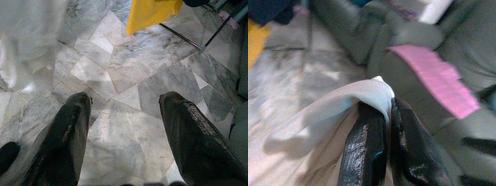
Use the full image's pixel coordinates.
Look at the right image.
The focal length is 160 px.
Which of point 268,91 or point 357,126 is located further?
point 268,91

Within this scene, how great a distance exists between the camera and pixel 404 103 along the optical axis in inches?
3.16

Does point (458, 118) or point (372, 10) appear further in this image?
point (372, 10)

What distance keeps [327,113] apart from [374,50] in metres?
1.06

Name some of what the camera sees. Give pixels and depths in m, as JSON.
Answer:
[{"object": "pale white garment", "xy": [326, 112], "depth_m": 0.091}]

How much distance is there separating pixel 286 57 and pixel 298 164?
3.573ft

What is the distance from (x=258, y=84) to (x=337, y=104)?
3.144ft

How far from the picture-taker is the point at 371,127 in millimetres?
65

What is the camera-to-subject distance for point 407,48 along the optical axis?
0.94m

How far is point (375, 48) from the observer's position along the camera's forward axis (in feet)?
3.57

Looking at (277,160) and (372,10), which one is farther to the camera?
(372,10)

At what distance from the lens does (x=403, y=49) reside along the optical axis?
90.2 cm

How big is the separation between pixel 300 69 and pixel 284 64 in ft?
0.31

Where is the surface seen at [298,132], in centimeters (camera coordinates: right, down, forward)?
(-4.6, 2.5, 9.7)

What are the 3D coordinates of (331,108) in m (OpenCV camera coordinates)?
(-0.024, 0.009, 0.090)

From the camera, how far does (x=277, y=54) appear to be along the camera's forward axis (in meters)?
1.01

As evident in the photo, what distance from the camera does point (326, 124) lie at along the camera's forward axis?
0.09m

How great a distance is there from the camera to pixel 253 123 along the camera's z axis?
715 millimetres
